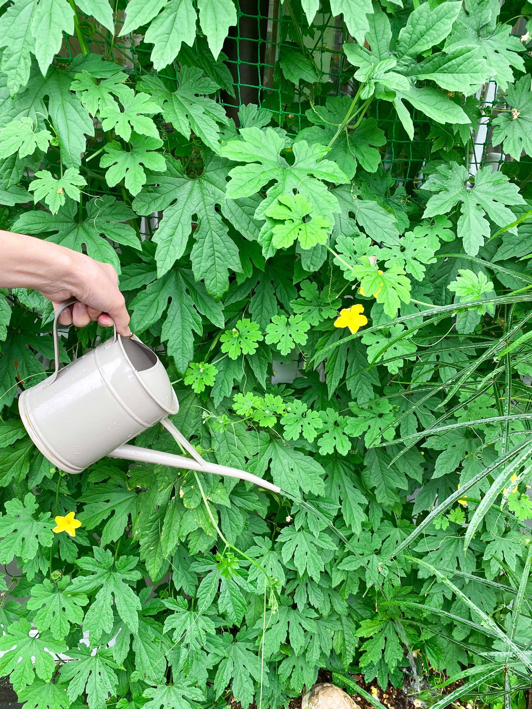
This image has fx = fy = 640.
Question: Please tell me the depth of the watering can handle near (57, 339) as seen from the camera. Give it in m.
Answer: 0.710 meters

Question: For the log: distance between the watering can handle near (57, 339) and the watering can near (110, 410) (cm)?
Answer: 9.8 centimeters

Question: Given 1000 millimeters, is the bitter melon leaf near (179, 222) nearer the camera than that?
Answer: yes

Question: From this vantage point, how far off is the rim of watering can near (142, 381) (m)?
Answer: 0.715 meters

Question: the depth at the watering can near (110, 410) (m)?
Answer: 0.722 meters

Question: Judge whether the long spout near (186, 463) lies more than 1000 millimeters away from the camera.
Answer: no

